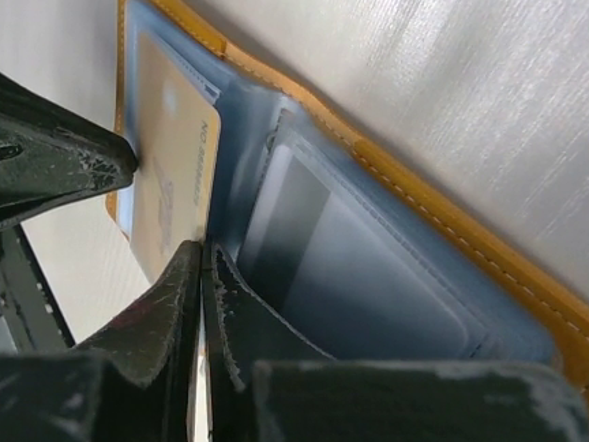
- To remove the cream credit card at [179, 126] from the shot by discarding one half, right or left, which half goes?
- left
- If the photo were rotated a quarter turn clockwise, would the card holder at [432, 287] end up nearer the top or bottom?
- bottom
